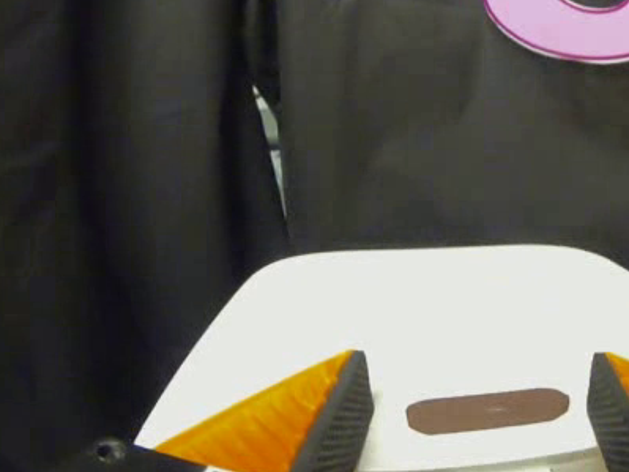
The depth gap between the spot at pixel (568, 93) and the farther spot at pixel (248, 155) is 16.8 centimetres.
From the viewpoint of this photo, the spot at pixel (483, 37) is 54.9 centimetres away.
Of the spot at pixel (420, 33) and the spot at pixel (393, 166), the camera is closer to the spot at pixel (420, 33).
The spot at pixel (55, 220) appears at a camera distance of 50.4 centimetres.
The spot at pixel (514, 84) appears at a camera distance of 56.1 centimetres.
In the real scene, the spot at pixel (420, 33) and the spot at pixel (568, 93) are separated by 20.6 centimetres, point to point.
